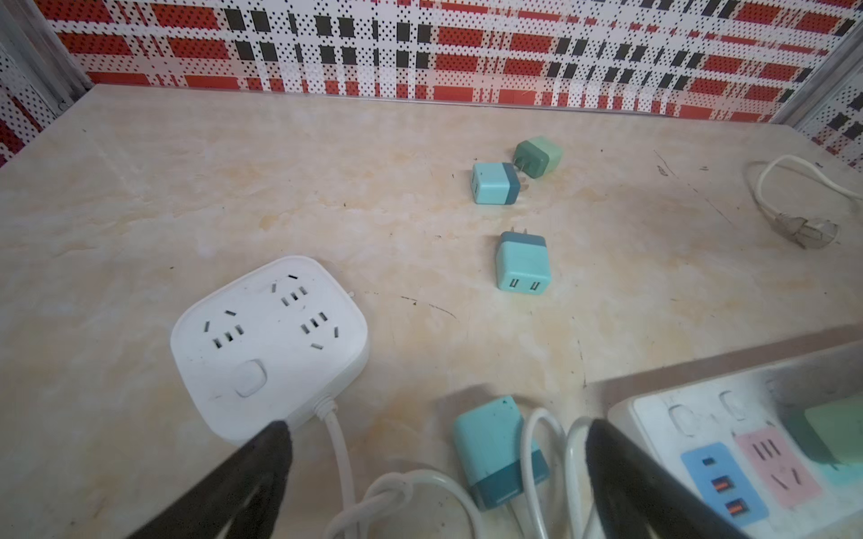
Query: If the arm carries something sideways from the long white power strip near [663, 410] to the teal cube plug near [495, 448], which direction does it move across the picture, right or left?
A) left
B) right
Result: A
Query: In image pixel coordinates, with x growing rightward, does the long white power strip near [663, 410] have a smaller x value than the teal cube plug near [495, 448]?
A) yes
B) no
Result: B
